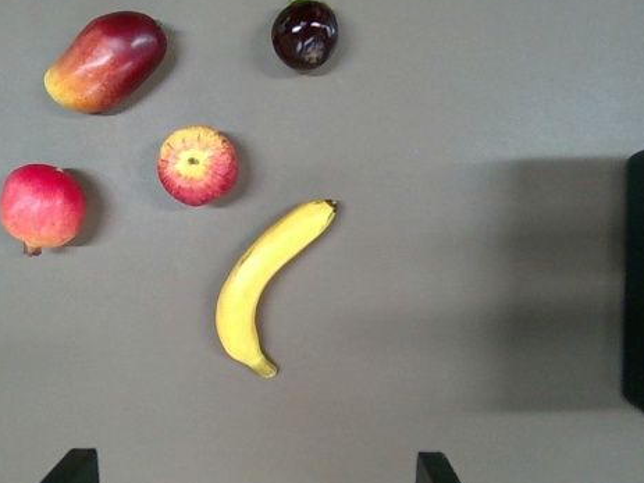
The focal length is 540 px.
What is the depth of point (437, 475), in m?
0.14
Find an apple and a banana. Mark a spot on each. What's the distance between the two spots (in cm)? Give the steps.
Apple: at (199, 166), depth: about 48.2 cm
Banana: at (242, 288), depth: about 52.3 cm
Gap in the image plane: about 11.6 cm
Depth gap = 52.3 - 48.2 = 4.1 cm
Distance = sqrt(gap in the image plane^2 + depth gap^2) = sqrt(11.6^2 + 4.1^2) = 12.3 cm
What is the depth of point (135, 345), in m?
0.57
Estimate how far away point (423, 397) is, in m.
0.57
